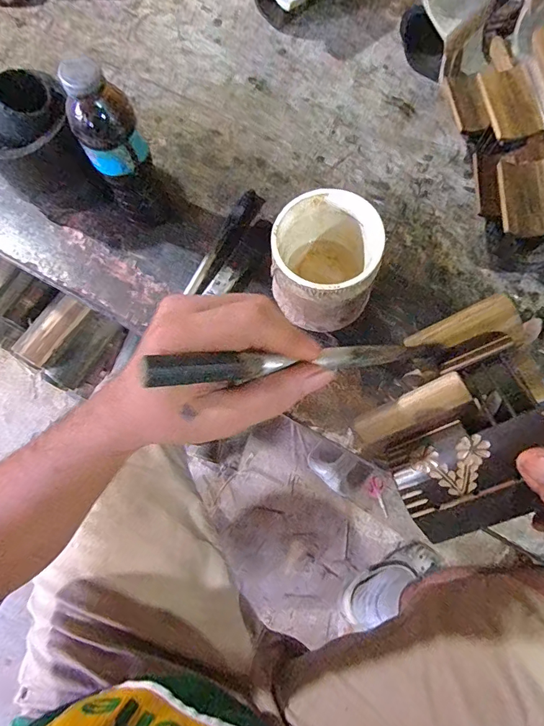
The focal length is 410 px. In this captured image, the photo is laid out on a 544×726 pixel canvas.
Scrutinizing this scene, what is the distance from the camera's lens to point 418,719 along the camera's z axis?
1.178ft

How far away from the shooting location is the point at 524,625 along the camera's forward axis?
0.352m

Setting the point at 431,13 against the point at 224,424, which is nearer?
the point at 224,424

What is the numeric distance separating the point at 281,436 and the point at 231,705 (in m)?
0.576

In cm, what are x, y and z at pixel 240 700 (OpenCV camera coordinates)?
(-3.2, 33.2, 40.8)

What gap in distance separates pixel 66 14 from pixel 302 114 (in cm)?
36.0

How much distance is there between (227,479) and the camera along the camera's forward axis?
0.946 metres

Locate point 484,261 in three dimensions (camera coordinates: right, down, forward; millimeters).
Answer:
(241, -114, 468)

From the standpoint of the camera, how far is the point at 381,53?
0.538 metres

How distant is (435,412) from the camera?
0.260 m

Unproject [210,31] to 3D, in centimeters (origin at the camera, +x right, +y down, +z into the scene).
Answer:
(-8.3, -44.8, 55.9)

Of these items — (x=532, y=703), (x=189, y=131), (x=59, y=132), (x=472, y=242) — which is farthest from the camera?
(x=189, y=131)

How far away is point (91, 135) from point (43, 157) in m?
0.108

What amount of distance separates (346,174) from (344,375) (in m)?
0.250

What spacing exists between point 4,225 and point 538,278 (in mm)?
621

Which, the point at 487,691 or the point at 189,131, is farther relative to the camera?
the point at 189,131

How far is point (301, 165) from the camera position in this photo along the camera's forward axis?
19.89 inches

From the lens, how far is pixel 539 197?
366 millimetres

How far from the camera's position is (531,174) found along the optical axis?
1.220 feet

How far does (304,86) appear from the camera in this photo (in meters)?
0.531

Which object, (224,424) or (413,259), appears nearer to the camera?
(224,424)

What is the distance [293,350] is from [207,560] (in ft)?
1.244

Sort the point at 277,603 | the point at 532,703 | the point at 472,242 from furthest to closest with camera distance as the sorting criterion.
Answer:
the point at 277,603
the point at 472,242
the point at 532,703
